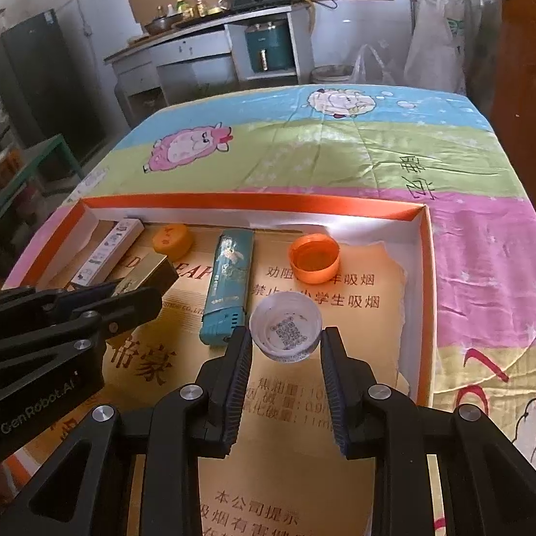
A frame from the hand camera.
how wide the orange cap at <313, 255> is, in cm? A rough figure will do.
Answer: 3 cm
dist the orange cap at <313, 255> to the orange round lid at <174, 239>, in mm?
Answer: 99 mm
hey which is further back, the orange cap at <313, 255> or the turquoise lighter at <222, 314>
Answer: The orange cap
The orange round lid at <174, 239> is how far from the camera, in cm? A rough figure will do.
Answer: 20 cm
